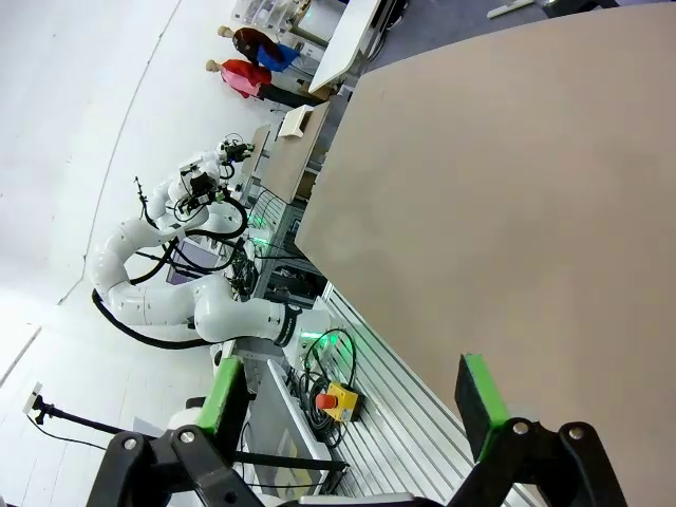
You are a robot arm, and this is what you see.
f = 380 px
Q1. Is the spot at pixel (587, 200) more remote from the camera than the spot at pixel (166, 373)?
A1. nope

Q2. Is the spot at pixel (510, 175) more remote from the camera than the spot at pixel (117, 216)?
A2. nope

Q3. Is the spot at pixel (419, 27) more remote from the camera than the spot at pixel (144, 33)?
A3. nope

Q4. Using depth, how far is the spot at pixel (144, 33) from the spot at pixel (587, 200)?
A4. 18.5 ft

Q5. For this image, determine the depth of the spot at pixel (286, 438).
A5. 3.4 ft

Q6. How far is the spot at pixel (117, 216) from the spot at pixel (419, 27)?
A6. 14.9 ft

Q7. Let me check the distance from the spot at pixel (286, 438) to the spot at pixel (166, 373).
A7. 10.5 ft

